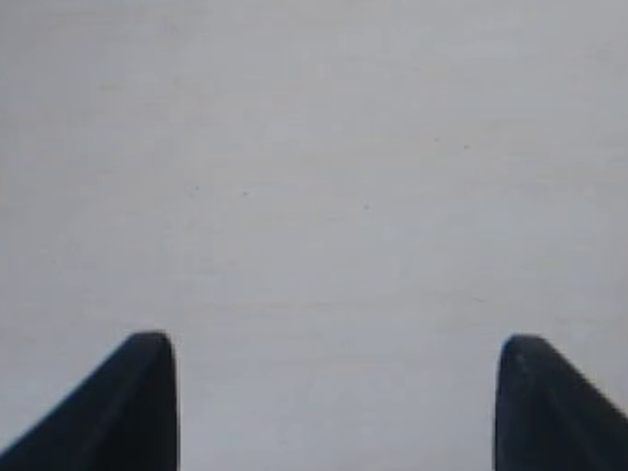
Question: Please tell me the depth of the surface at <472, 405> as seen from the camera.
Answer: Somewhere near 0.385 m.

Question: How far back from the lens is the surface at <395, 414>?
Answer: Estimated at 0.389 m.

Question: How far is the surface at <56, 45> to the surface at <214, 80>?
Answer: Estimated: 0.116 m.

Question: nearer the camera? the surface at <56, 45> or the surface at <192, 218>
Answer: That would be the surface at <192, 218>.

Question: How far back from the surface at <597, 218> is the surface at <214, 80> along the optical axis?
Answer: About 0.097 m further away.

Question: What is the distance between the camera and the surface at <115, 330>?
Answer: 0.439 m.

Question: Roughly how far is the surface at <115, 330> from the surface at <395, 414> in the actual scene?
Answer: Just about 0.141 m.

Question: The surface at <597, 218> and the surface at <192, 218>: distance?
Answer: It comes to 0.199 m.

